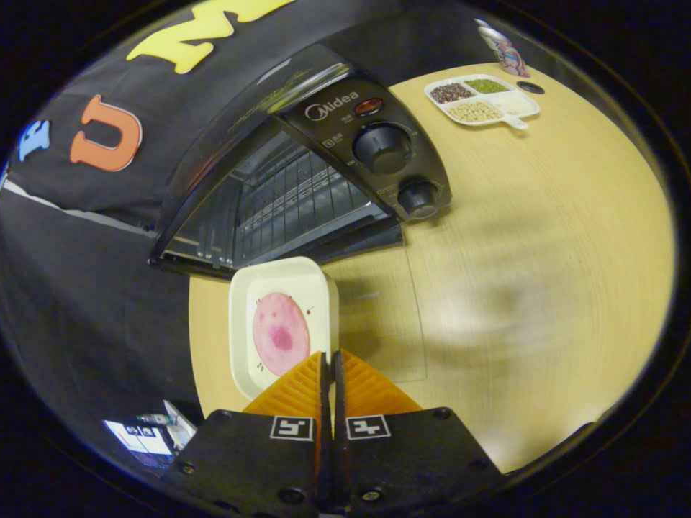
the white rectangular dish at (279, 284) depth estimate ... 207 mm
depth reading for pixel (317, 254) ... 295 mm
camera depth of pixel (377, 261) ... 272 mm
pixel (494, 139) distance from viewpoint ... 218 mm
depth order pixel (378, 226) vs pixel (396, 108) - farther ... Pixel (378, 226)
